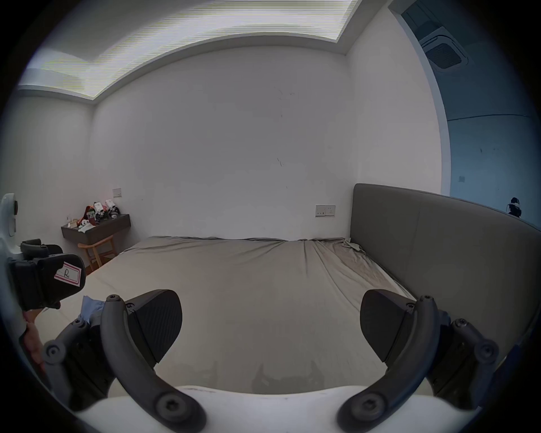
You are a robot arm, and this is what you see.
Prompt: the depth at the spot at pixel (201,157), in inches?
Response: About 47.5 in

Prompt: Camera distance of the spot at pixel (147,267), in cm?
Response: About 82.8 cm

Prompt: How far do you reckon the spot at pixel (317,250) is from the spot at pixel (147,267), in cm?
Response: About 122.6 cm

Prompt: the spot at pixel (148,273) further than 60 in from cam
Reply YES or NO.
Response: NO

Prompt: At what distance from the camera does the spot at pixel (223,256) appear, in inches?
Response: About 42.2 in

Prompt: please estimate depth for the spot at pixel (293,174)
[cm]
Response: About 125.7 cm

